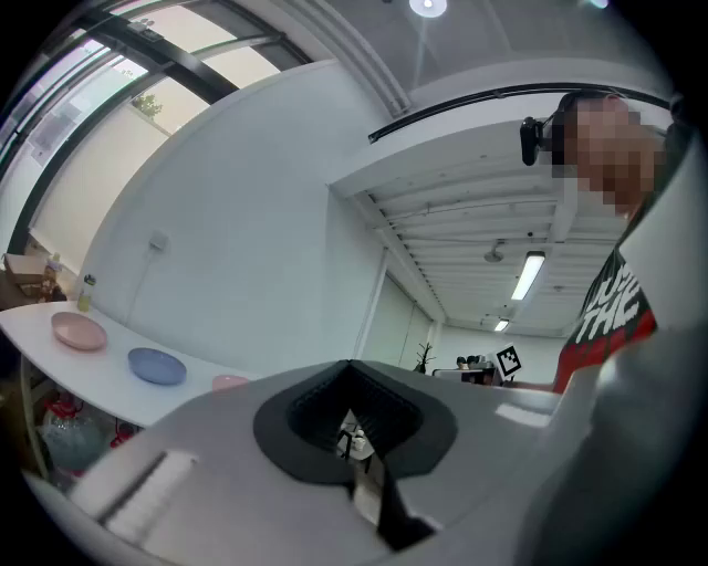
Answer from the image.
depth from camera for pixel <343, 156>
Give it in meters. 1.637
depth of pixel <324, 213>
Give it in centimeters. 147.6
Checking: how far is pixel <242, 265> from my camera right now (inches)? 38.4
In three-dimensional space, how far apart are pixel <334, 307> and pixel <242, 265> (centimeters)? 90.8
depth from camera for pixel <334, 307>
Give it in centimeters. 160.6
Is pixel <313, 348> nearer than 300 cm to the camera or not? Yep.
